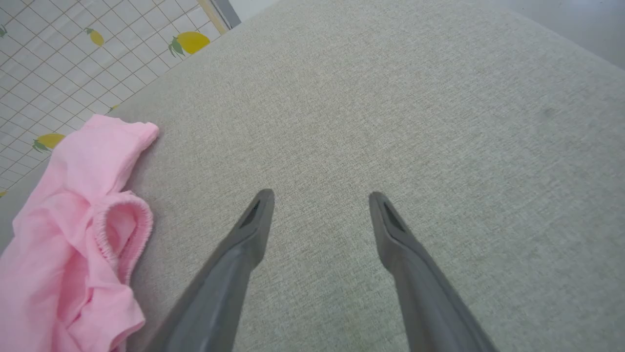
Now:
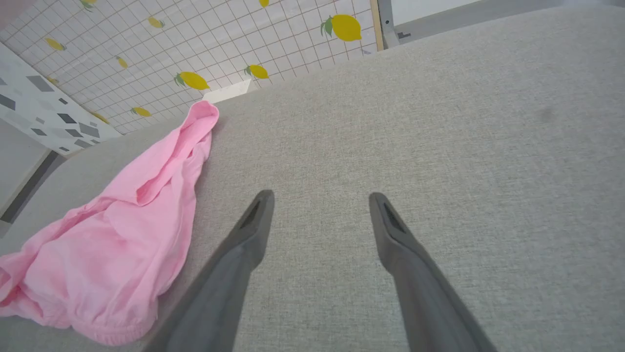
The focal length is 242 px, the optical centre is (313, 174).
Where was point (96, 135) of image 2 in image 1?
out of view
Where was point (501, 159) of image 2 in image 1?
[254, 112]
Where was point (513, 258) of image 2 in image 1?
[257, 186]
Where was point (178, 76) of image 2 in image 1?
[36, 141]
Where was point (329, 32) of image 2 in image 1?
[180, 52]
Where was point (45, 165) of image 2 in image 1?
out of view
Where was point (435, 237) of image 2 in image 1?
[205, 195]
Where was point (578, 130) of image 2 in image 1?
[307, 68]
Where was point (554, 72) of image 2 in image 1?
[297, 30]
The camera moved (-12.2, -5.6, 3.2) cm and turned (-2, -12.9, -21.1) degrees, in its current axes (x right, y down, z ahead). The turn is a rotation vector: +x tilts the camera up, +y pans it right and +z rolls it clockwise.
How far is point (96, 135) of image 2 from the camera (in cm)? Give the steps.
In image 1: out of view, so can't triangulate
Depth by eye: about 117.3 cm
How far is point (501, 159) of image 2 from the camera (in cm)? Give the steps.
In image 1: (254, 112)
Lens distortion: small
Corrected for the turn = (254, 112) rotated by (2, 12.9, 21.1) degrees = (335, 97)
Disparity in x = 335 - 501 = -166 px
Pixels from centre = 335 - 313 = 22 px
Depth = (focal length * move right - pixels from centre * move ahead) / disparity = (242 * (-12.2) - 22 * 3.2) / (-166) = (-2952.4 - 70.4) / (-166) = -3022.8 / (-166) = 18.2 cm
